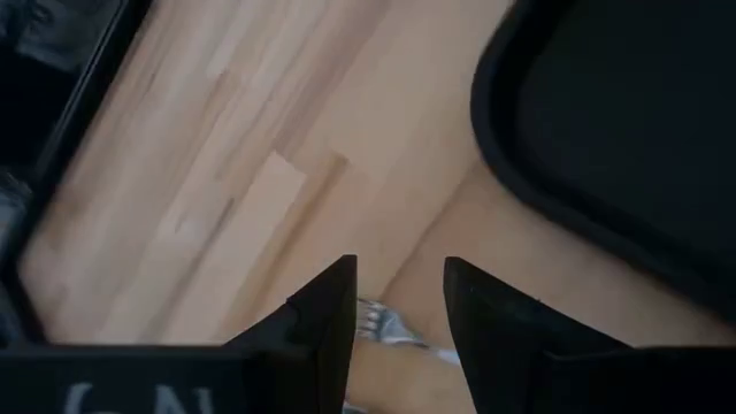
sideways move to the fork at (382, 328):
4 millimetres left.
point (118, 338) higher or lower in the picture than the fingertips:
Lower.
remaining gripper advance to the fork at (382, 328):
82 millimetres.
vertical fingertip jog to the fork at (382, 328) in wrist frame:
81 millimetres down.
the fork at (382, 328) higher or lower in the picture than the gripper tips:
Lower.
